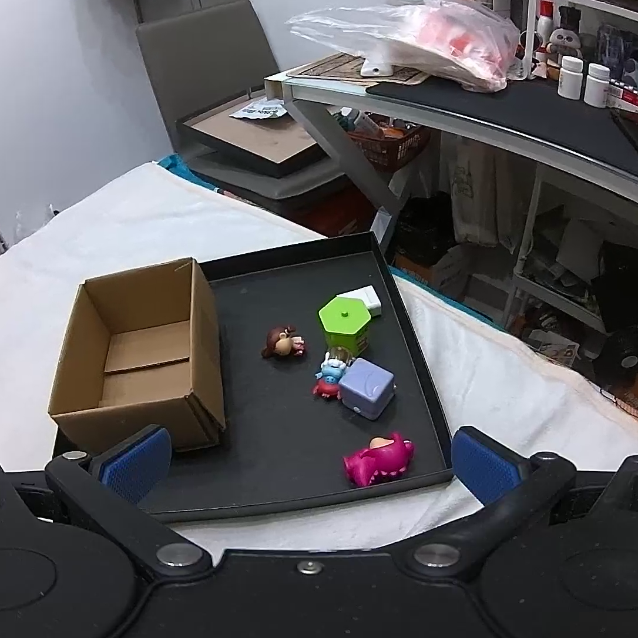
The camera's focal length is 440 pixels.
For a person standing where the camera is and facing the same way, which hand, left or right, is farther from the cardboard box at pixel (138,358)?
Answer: Right
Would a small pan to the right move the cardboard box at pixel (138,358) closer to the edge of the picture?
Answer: Yes
